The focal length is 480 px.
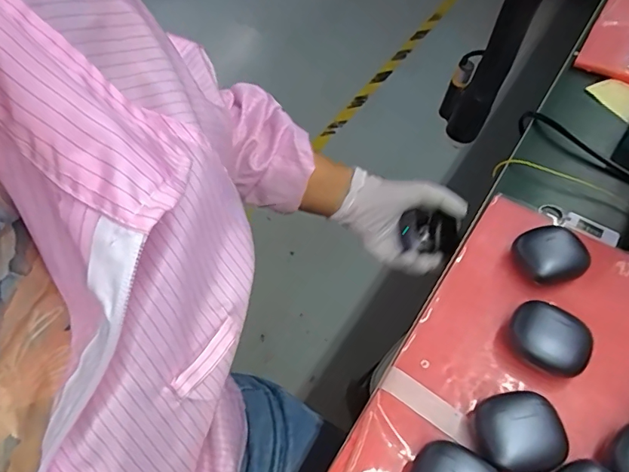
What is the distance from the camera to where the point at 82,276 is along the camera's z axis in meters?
0.186

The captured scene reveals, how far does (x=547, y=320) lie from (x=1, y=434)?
0.341 m

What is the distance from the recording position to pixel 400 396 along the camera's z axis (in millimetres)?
348

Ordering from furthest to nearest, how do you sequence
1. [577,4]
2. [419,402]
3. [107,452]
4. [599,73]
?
1. [577,4]
2. [599,73]
3. [419,402]
4. [107,452]

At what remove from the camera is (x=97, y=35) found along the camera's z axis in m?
0.210

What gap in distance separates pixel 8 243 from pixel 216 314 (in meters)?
0.101

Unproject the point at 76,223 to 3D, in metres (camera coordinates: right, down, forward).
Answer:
(-0.083, -0.004, 0.167)

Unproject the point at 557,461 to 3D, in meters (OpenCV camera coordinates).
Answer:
(0.155, 0.144, 0.304)

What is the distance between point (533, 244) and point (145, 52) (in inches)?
12.81

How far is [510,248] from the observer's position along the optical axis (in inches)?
16.67

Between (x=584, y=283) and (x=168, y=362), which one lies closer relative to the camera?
(x=168, y=362)

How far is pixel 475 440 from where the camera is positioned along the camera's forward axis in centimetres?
33.2

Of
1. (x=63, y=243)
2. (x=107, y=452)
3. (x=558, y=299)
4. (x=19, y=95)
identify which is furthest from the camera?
(x=558, y=299)

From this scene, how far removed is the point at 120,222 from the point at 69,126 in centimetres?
3.5

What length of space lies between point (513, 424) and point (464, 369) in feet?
0.194

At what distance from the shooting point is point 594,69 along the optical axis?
0.598 metres

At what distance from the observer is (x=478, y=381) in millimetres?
355

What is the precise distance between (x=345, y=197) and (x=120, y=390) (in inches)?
13.10

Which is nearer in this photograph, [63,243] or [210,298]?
[63,243]

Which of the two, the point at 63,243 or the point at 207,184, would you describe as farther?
the point at 207,184

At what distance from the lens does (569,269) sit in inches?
15.40

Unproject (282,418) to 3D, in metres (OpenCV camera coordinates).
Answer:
(-0.033, 0.189, 0.493)

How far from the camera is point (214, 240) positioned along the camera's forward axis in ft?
0.827
